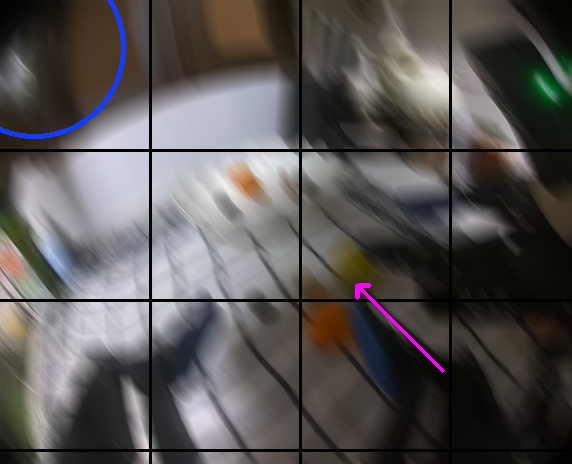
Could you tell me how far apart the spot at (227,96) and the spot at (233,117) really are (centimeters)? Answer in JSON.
{"estimate_cm": 5.4}

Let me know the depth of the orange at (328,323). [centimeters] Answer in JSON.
{"estimate_cm": 16.4}

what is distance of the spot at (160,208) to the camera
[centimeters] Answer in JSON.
{"estimate_cm": 43.0}

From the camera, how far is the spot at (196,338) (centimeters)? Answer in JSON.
{"estimate_cm": 8.1}

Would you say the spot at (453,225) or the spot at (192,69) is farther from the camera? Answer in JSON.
{"estimate": "spot at (192,69)"}

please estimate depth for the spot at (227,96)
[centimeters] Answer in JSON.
{"estimate_cm": 41.2}

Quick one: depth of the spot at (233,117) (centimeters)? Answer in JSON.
{"estimate_cm": 44.7}

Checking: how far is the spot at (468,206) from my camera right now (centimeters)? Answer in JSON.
{"estimate_cm": 11.7}

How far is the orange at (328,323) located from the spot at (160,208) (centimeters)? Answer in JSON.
{"estimate_cm": 43.1}

